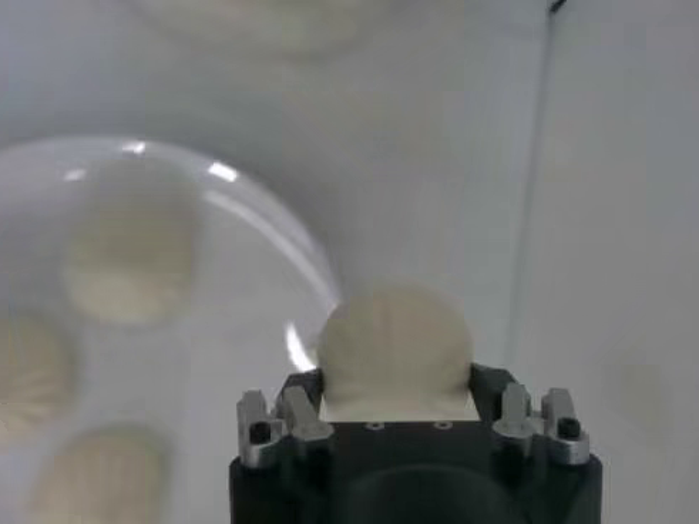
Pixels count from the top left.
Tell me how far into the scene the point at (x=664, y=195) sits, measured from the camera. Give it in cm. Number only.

34.7

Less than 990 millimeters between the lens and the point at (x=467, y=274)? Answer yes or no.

Yes.

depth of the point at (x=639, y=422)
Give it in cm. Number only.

33.9

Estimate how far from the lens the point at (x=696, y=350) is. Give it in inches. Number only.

12.2

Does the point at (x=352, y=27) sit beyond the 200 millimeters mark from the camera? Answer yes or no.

Yes.

